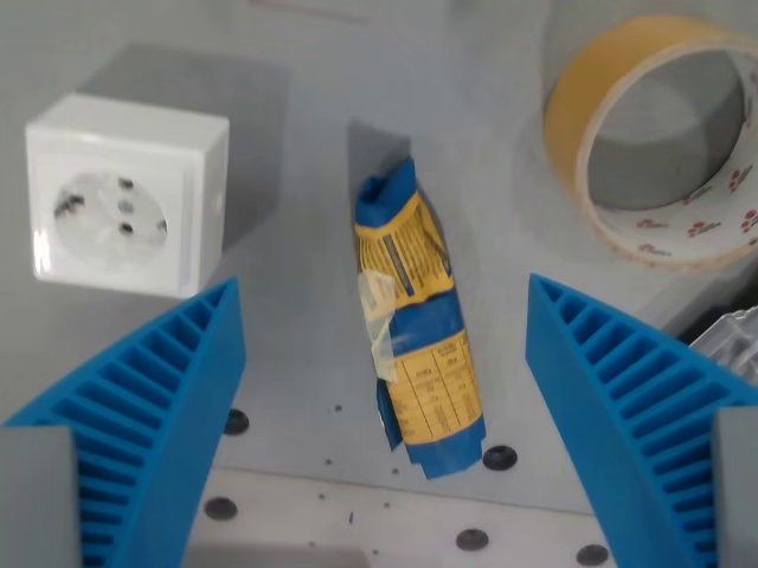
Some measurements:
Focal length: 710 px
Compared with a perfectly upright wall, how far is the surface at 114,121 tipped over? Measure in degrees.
2
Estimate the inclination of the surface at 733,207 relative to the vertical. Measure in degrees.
0
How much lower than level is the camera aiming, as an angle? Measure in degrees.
62
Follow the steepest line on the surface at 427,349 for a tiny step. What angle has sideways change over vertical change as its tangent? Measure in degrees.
82
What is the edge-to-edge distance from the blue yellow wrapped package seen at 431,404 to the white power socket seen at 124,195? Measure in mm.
53
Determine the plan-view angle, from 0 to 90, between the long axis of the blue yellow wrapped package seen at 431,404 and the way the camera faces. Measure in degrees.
11
